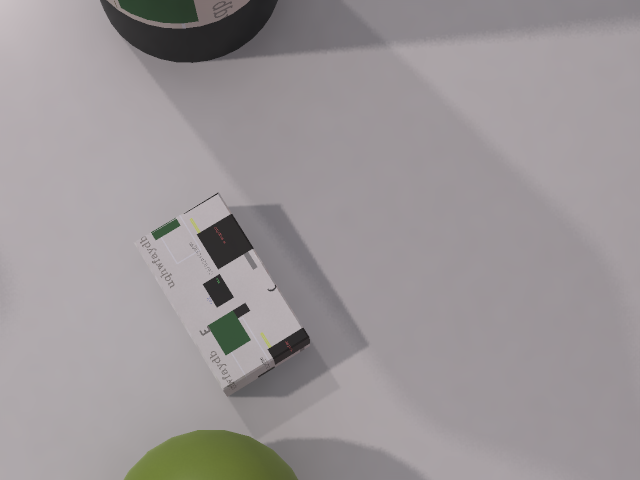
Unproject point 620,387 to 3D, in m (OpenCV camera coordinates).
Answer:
(0.132, 0.065, 0.532)

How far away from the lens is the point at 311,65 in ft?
1.862

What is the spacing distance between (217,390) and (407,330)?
8.8cm

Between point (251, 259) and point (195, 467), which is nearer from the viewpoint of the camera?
point (195, 467)

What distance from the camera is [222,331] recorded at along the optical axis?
0.512m

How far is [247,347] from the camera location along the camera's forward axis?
0.511 meters

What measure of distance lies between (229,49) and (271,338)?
14.3 centimetres

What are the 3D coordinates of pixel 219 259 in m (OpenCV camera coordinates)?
(-0.043, 0.008, 0.520)

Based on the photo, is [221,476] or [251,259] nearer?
[221,476]

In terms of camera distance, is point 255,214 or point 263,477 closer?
point 263,477

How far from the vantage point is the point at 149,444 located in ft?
1.727

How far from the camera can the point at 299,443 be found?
52.6cm

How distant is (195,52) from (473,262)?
6.29 inches

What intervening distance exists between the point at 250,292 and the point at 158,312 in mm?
50

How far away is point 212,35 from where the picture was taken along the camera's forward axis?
1.781 feet

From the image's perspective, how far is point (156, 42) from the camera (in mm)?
549

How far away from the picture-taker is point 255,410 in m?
0.530
